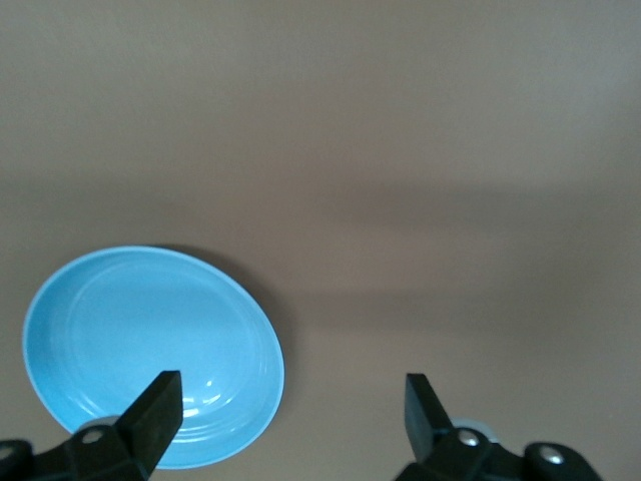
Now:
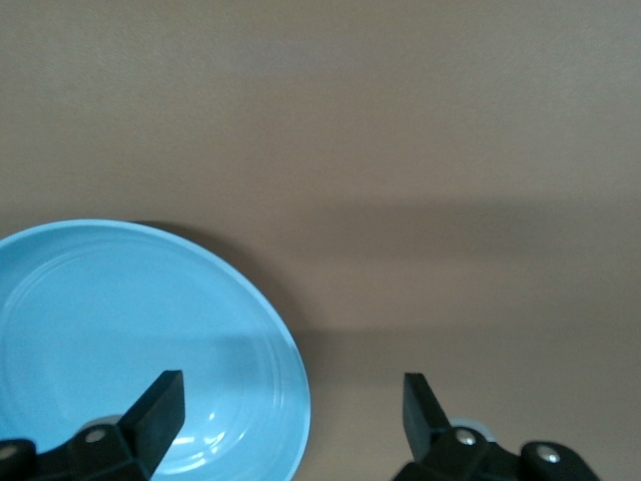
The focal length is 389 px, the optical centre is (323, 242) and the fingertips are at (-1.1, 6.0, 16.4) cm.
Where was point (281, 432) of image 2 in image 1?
[265, 390]
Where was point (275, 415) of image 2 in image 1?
[261, 380]
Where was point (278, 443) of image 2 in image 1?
[262, 398]
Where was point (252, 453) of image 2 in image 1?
[242, 406]
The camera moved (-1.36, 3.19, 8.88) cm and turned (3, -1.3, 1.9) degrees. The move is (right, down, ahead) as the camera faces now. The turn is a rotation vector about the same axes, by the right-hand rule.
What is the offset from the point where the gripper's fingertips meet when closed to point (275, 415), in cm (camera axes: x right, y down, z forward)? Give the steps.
In image 1: (261, 380)
Lens distortion: small
Corrected for the turn = (261, 380) rotated by (-3, 1.3, -1.9) degrees = (274, 405)
Parallax in y = 405 − 415 = -10 px
Pixels from centre = 405 − 242 = 163 px
Depth = (focal length × move down − pixels from centre × move ahead) / parallax = (389 × 3.19 − 163 × 8.88) / (-10) = (1240.91 − 1447.44) / (-10) = -206.53 / (-10) = 20.7 cm
Right of the camera = (x − centre x) × depth / focal length = (275 − 323) × 20.7 / 389 = -2.6 cm
Down from the camera = (y − centre y) × depth / focal length = (415 − 242) × 20.7 / 389 = 9.2 cm
From the fingertips = (right, down, depth) − fingertips = (-2.6, 9.2, 20.7) − (-1.1, 6.0, 16.4) = (-1.5, 3.2, 4.3) cm
Between the fingers? no
